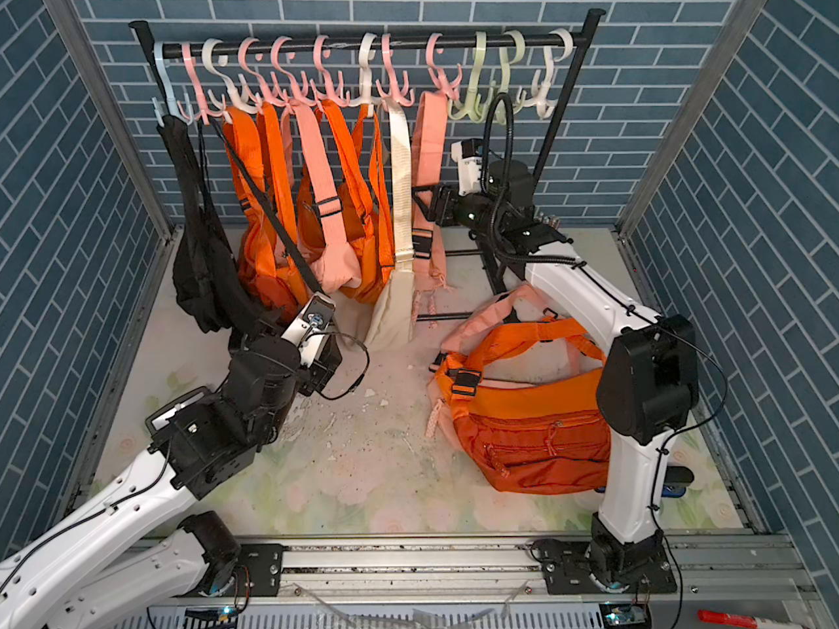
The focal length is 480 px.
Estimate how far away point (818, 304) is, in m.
0.73
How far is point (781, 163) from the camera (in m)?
0.79
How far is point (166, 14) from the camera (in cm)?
86.9
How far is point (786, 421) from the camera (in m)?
0.79
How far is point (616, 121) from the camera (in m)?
1.04
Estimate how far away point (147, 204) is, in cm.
117.5
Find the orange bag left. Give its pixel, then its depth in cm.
(270, 265), 88.2 cm
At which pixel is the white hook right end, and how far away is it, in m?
(540, 98), 0.769 m
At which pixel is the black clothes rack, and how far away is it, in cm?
(160, 49), 64.4 cm
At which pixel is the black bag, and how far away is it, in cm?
(208, 288), 83.8 cm
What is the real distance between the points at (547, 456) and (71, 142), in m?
1.02
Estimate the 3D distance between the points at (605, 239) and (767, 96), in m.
0.48
